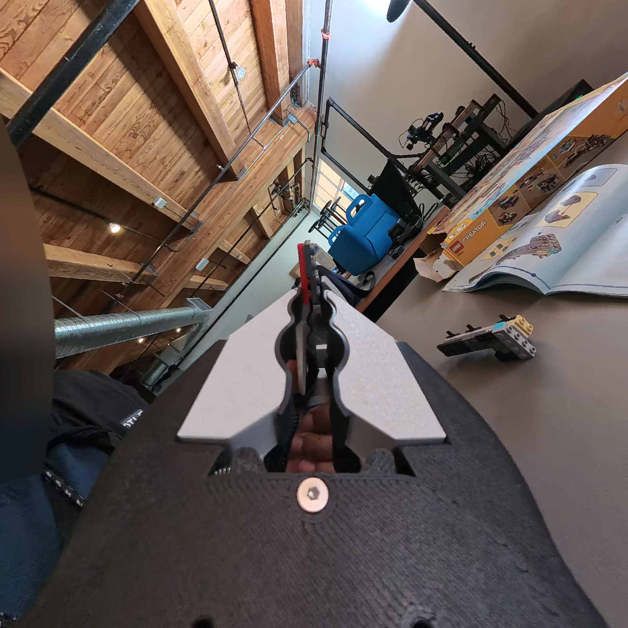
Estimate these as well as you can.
Question: which is nearer, the surface at (x=403, y=118) or the surface at (x=314, y=271)
Answer: the surface at (x=314, y=271)

Question: Is the surface at (x=296, y=135) or is the surface at (x=235, y=87) the farther one from the camera?
Answer: the surface at (x=296, y=135)

Question: the surface at (x=122, y=59) vs the surface at (x=16, y=103), which is further away
Answer: the surface at (x=122, y=59)

Question: What's the depth to the surface at (x=63, y=461)?
Answer: 0.25 metres

